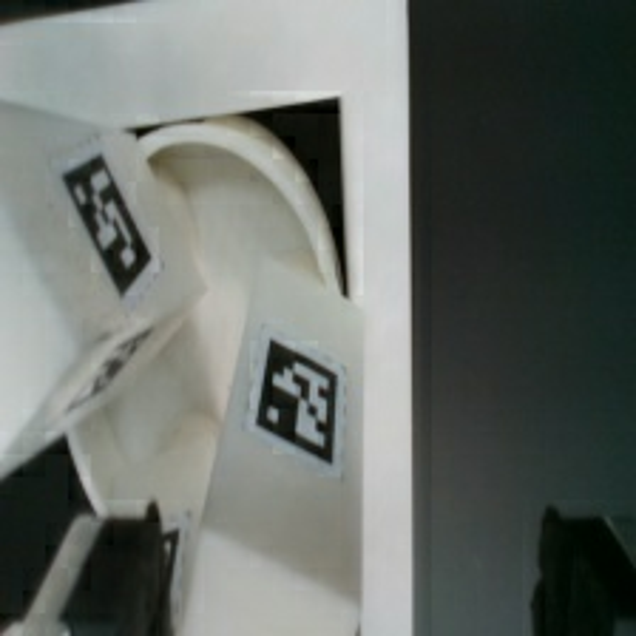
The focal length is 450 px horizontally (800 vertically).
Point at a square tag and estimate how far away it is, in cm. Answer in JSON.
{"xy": [296, 396], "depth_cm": 11.7}
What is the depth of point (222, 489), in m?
0.096
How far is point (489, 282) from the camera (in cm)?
17.8
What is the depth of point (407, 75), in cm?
13.6
